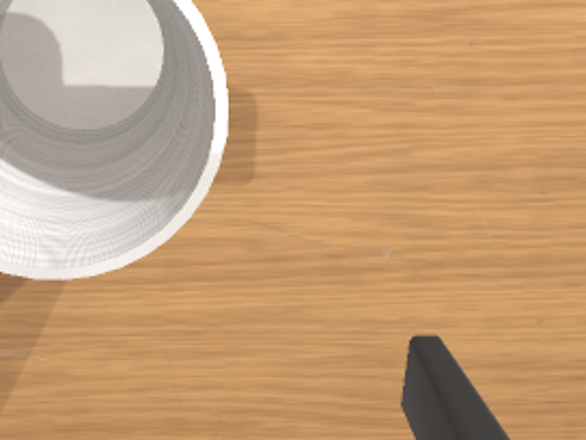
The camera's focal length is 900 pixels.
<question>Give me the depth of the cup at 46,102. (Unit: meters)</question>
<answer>About 0.29 meters</answer>
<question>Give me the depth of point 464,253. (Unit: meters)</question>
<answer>About 0.33 meters</answer>
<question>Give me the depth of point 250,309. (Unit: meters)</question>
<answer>About 0.33 meters</answer>
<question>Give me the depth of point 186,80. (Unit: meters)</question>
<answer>About 0.25 meters</answer>
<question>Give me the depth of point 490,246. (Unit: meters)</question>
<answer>About 0.33 meters</answer>
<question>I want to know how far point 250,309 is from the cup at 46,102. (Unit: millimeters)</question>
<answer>About 104 millimeters</answer>
